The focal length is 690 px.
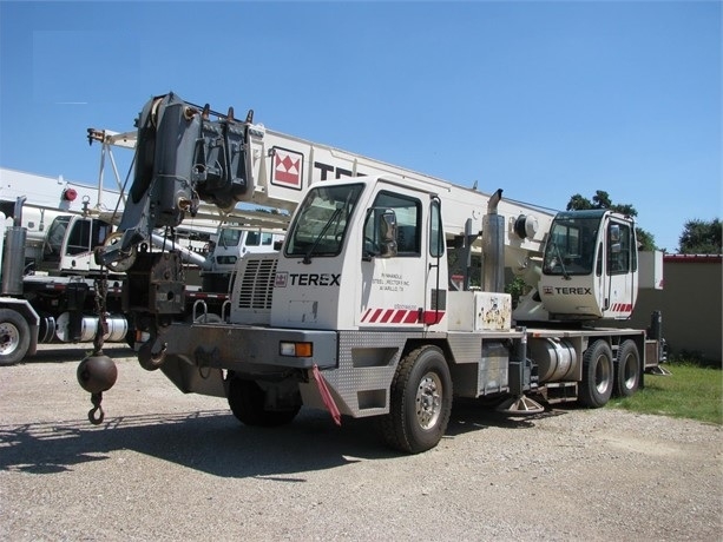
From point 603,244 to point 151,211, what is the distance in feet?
26.7

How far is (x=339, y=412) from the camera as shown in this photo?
6.46 m

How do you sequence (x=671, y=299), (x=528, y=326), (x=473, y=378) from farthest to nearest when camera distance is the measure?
(x=671, y=299) → (x=528, y=326) → (x=473, y=378)

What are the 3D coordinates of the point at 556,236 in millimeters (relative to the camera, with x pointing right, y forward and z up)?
(3468, 12222, 620)

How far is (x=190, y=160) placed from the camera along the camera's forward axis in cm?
671

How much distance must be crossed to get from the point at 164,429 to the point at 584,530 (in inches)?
199

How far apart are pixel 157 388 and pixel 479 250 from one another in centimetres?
589

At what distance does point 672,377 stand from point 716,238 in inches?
1515

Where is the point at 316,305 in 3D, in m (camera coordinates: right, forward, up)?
(-0.44, 6.75, -0.34)

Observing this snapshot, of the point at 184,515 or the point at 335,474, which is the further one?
the point at 335,474

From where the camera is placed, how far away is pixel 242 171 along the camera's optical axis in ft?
23.4

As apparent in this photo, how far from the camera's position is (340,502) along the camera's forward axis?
18.2 ft

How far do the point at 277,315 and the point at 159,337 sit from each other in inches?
46.9

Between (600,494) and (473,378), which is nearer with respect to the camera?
(600,494)

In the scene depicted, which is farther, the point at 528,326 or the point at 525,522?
the point at 528,326

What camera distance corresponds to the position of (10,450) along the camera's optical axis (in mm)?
6743

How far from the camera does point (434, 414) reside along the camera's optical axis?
299 inches

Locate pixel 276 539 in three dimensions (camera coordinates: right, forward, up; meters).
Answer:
(-0.58, 4.69, -1.84)

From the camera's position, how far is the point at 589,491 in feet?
20.2

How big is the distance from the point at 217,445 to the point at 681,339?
17073 mm

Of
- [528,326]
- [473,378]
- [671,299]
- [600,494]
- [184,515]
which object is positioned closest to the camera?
[184,515]

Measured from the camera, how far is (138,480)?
5.94 metres

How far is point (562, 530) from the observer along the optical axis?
5080 millimetres
